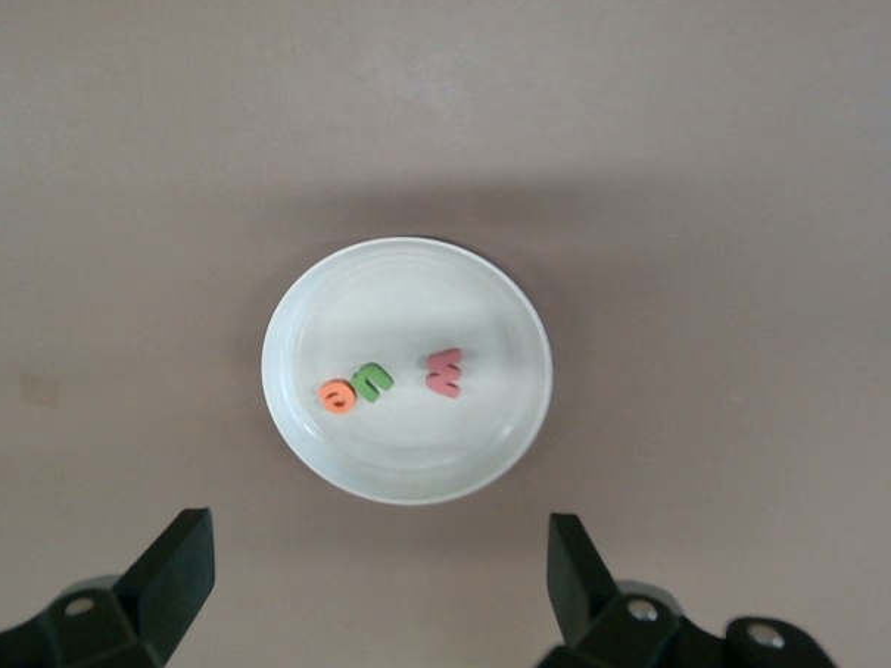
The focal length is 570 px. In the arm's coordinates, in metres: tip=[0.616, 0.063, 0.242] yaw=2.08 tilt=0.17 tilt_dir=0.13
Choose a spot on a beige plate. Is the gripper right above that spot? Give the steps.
Beige plate: pixel (391, 293)
Where the gripper would land: (426, 306)
Error right in the image ≈ -0.025 m
Error up in the image ≈ 0.009 m
Image right, in the arm's axes = (cos(yaw), sin(yaw)) = (cos(2.08), sin(2.08)) = (-0.487, 0.873)
Image up, in the arm's axes = (-sin(yaw), cos(yaw)) = (-0.873, -0.487)
Move = error right * image right + error up * image up = -0.025 * (-0.487, 0.873) + 0.009 * (-0.873, -0.487) = (0.004, -0.026) m
New position = tip + move = (0.616, 0.063) + (0.004, -0.026) = (0.620, 0.037) m
Length of the move = sqrt(0.004^2 + (-0.026)^2) = 0.026 m
Lined up (within 0.02 m)? 0.026 >= 0.02, so no
